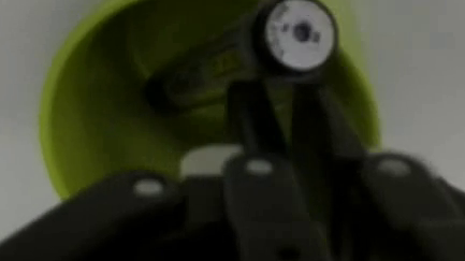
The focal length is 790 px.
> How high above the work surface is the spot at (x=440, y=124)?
0.0 in
